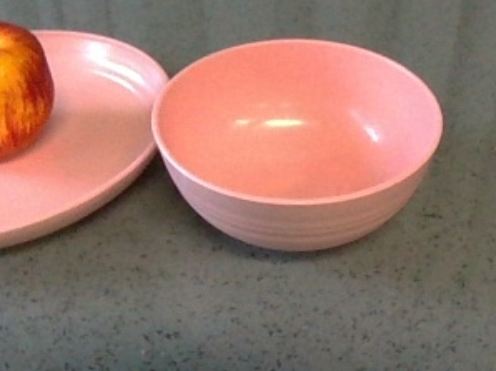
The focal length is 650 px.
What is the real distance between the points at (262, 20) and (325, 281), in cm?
26.8
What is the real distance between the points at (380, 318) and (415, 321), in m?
0.01
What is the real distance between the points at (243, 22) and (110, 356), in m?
0.31
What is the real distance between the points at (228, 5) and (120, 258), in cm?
28.1
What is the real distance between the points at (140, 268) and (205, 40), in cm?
21.9
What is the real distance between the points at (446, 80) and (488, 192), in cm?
10.8
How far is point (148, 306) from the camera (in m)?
0.28
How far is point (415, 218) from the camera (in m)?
0.32
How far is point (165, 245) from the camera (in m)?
0.31
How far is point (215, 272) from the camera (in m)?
0.29
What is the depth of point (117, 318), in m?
0.27
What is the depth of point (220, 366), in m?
0.25
